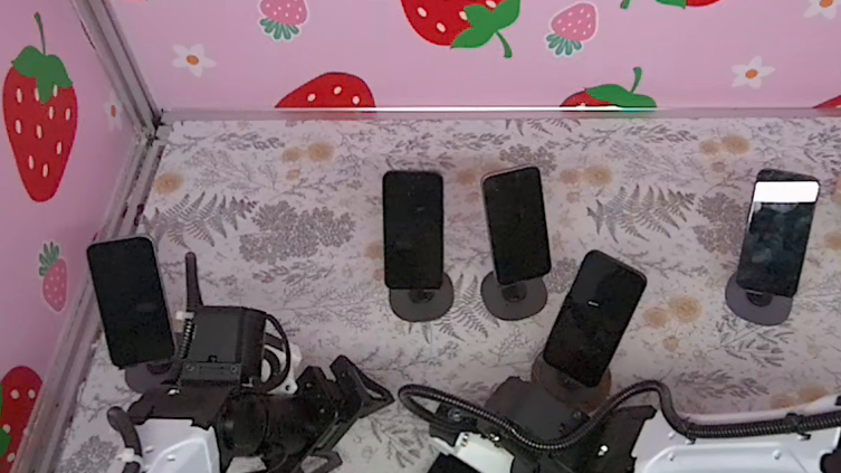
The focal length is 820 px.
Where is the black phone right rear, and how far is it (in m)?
(781, 211), 0.962 m
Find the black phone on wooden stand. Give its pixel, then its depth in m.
(584, 332), 1.022 m
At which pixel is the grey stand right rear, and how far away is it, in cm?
(761, 309), 102.2 cm
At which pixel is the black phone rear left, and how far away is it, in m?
(414, 218), 0.952 m
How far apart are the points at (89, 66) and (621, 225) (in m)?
0.774
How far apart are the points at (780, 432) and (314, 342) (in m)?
0.605
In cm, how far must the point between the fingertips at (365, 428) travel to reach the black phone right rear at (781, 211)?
53.5
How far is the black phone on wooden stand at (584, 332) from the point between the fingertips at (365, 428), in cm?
30.9
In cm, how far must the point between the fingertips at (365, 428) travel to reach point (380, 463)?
7.1
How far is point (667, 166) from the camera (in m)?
1.175
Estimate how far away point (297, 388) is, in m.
0.784
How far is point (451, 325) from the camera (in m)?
1.007
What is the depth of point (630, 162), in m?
1.182
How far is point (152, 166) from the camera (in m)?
1.191
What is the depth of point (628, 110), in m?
1.267
